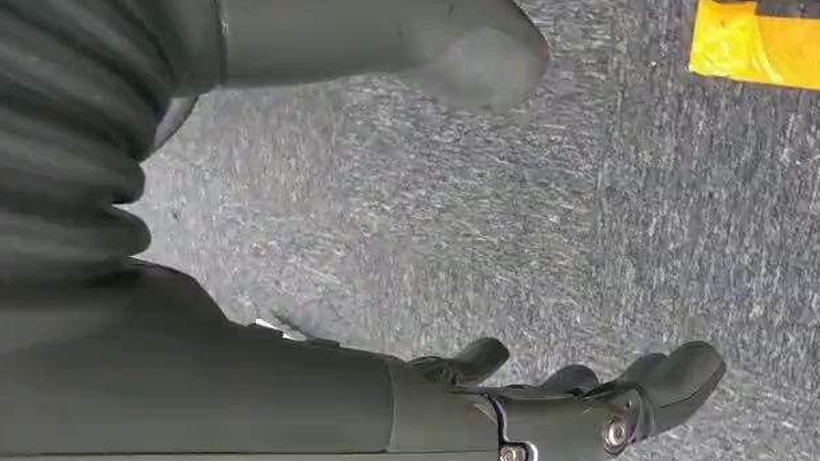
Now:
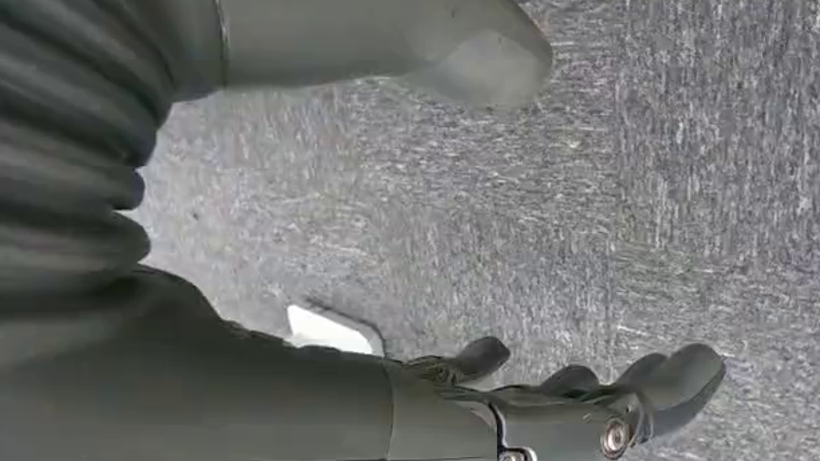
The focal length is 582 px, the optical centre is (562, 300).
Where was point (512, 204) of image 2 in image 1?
[489, 262]
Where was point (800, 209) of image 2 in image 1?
[752, 315]
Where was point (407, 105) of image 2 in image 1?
[402, 153]
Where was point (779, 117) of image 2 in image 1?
[742, 229]
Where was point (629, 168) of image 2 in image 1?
[602, 249]
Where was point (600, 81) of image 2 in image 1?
[585, 166]
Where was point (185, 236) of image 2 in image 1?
[162, 233]
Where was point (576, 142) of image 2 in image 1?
[556, 217]
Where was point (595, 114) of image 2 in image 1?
[577, 195]
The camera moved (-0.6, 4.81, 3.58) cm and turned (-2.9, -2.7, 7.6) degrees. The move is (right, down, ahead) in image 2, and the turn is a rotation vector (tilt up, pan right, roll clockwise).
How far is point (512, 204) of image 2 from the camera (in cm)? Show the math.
Same point in image 1: (489, 262)
Lens distortion: small
Corrected for the turn = (489, 262) rotated by (2.9, 2.7, -7.6) degrees = (510, 241)
Shift in y = 241 - 204 = 37 px
Pixels from centre = 241 - 300 = -59 px
Depth = (focal length · move down - pixels from centre · move ahead) / shift = (582 · 4.81 - (-59) · 3.58) / 37 = (2799.42 - (-211.22)) / 37 = 3010.64 / 37 = 81.4 cm
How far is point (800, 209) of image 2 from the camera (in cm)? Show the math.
Same point in image 1: (752, 315)
Lens distortion: small
Corrected for the turn = (752, 315) rotated by (2.9, 2.7, -7.6) degrees = (781, 258)
Shift in y = 258 - 209 = 49 px
Pixels from centre = 258 - 300 = -42 px
Depth = (focal length · move down - pixels from centre · move ahead) / shift = (582 · 4.81 - (-42) · 3.58) / 49 = (2799.42 - (-150.36)) / 49 = 2949.78 / 49 = 60.2 cm
